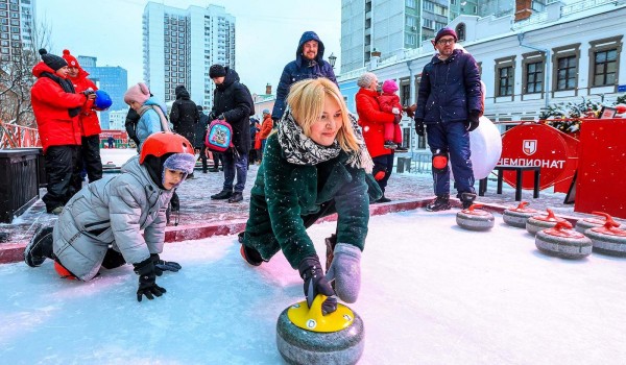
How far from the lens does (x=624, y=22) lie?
15984 mm

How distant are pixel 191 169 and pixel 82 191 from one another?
592mm

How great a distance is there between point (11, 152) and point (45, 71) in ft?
2.77

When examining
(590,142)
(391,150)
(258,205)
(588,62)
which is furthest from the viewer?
(588,62)

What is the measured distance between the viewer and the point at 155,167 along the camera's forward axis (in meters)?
1.82

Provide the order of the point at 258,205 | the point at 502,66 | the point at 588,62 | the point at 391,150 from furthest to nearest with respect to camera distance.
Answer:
the point at 502,66
the point at 588,62
the point at 391,150
the point at 258,205

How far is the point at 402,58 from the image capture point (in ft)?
83.0

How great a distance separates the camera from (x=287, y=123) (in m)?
1.61

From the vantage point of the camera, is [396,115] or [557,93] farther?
[557,93]

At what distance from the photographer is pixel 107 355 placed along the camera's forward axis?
1.26m

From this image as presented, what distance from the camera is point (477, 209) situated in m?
3.42

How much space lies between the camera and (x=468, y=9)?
49.3 meters

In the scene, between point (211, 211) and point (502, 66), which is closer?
point (211, 211)

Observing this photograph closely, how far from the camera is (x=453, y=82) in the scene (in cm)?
399

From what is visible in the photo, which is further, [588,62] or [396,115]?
[588,62]

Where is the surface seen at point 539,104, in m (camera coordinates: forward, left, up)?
(18.95, -10.95, 3.75)

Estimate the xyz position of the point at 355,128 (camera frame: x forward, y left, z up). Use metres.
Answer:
(1.74, -0.19, 0.24)

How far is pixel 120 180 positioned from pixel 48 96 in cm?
242

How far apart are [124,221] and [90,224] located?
23 cm

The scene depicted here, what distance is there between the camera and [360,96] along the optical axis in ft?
15.7

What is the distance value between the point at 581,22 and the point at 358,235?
20863 mm

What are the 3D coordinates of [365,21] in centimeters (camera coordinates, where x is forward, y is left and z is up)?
(4947, -664, 2030)

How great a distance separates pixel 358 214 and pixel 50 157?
10.7 ft
